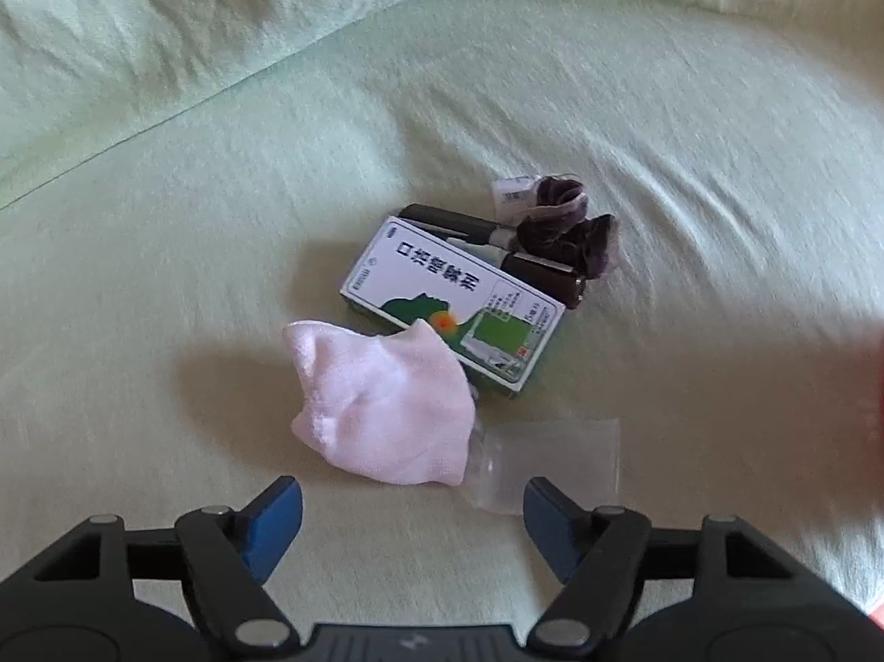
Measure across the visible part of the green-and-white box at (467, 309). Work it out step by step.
True span ≈ 11.1 cm
Edge pixels: (364, 251), (541, 350)
Apparent span = √((541 − 364)² + (350 − 251)²) = 203 px
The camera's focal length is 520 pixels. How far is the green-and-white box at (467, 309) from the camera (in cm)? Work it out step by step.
Distance = focal length × true span / apparent span = 520 × 11.1 / 203 = 28.4 cm
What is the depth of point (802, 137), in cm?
31.1
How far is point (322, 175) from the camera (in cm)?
34.0
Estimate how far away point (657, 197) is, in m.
0.298
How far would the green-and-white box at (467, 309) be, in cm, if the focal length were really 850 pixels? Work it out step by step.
Distance = focal length × true span / apparent span = 850 × 11.1 / 203 = 46.5 cm
